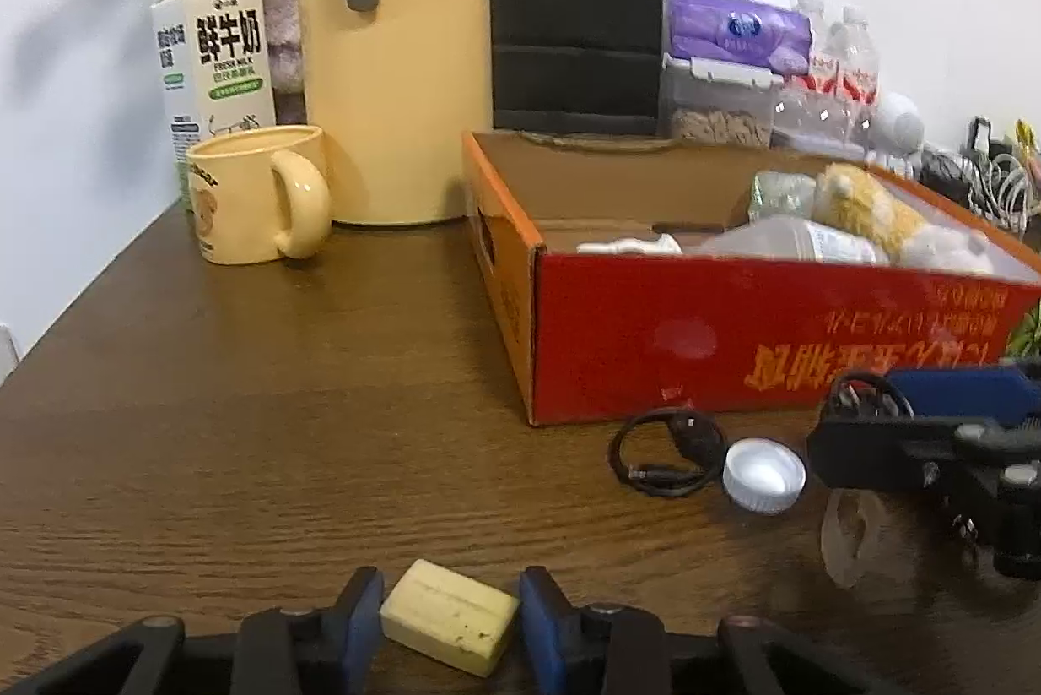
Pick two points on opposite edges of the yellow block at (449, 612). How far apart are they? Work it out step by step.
Real span ≈ 2.2 cm
Endpoints: (431, 656), (464, 577)
Span in pixels = √((464 - 431)² + (656 - 577)²) = 86 px
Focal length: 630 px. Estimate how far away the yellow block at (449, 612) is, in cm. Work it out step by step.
Depth = focal length · real span / span in pixels = 630 · 2.2 / 86 = 16.1 cm
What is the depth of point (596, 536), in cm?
19.2
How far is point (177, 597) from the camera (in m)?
0.175
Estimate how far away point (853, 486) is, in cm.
14.3
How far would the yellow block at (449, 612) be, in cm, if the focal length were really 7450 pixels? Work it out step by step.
Depth = focal length · real span / span in pixels = 7450 · 2.2 / 86 = 190.6 cm
